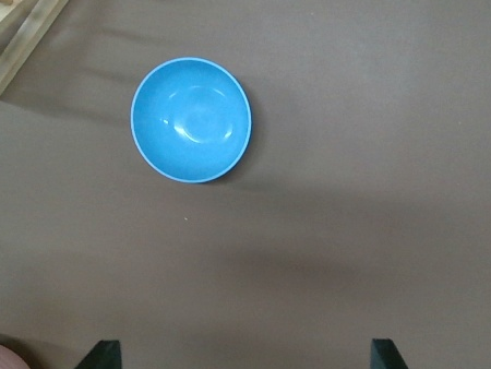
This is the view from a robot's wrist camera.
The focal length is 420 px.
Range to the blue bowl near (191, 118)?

0.496 m or so.

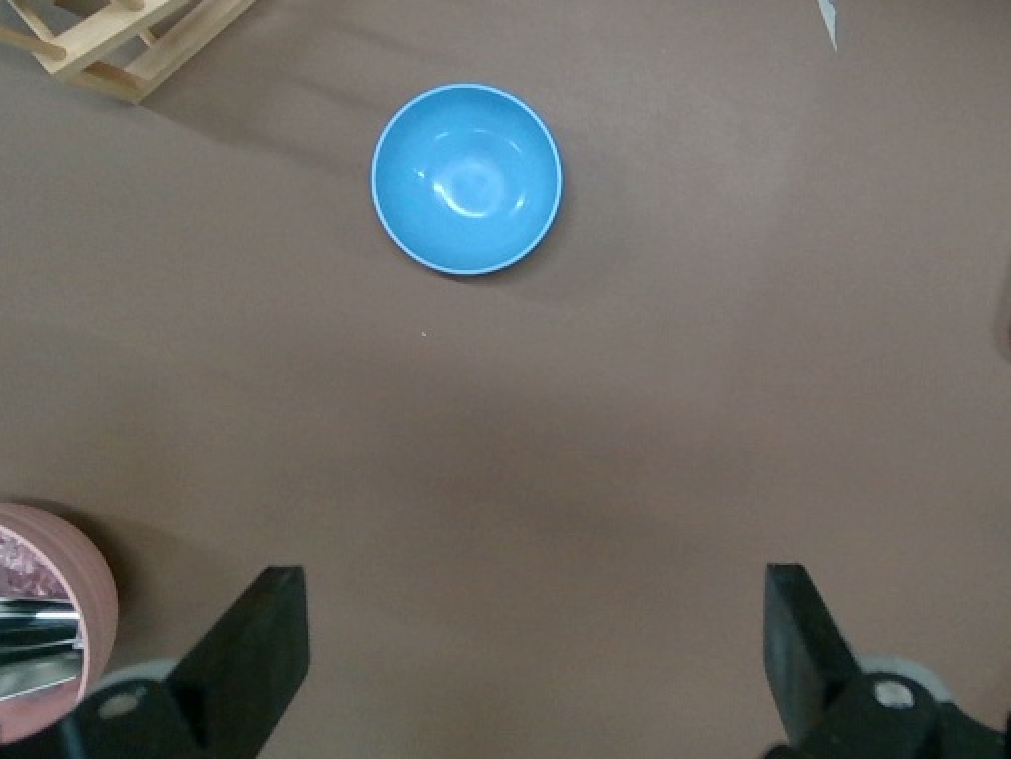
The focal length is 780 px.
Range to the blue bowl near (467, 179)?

0.587 m or so.

